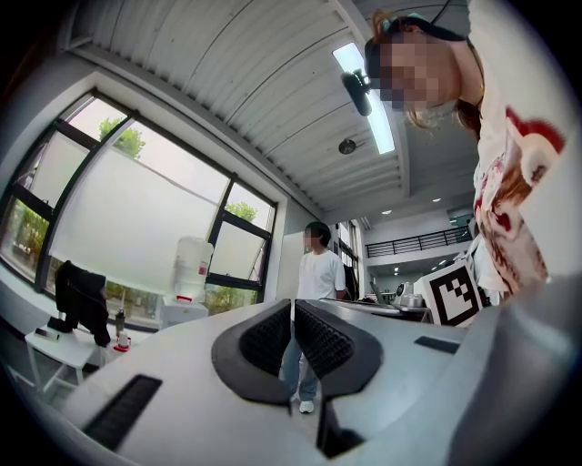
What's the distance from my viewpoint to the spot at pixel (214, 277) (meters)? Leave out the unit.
1.437
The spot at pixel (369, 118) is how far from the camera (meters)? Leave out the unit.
0.980
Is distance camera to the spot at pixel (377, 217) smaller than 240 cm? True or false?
false
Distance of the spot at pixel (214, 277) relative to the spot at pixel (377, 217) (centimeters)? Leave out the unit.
664.1
